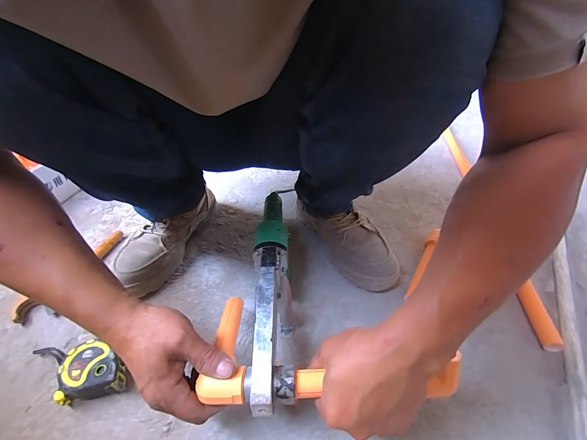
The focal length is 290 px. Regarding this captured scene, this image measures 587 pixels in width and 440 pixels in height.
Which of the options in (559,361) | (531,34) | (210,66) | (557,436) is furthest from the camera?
(559,361)

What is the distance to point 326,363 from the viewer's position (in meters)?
0.281

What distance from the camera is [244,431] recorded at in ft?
1.134

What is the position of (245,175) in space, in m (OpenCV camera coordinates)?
(-0.134, -0.124, 0.799)

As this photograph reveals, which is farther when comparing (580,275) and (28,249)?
(580,275)

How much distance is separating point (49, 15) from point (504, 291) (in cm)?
35.9

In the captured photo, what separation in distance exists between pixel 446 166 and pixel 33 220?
88.9cm

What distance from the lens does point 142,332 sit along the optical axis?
27.8cm

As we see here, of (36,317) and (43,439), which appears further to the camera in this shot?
(36,317)

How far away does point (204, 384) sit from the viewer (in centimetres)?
28.7

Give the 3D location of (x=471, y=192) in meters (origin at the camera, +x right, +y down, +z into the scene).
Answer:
(0.170, -0.026, 0.276)

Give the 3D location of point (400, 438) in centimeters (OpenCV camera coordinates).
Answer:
(12.5, 25.6, 33.7)

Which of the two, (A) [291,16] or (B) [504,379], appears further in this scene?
(B) [504,379]

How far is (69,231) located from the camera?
0.306 meters

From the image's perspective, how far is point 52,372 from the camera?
40.7 centimetres

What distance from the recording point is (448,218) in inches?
11.32

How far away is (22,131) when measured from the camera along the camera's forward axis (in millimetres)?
207

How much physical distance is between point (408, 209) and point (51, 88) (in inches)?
25.70

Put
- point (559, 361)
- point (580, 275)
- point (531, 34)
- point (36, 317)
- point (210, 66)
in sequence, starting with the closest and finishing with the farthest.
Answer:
point (531, 34)
point (210, 66)
point (559, 361)
point (36, 317)
point (580, 275)

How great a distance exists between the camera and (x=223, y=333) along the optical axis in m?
0.350

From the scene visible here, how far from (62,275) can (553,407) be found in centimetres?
58.4

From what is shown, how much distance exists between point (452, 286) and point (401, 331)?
5.7cm

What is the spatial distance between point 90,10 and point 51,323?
0.481 m
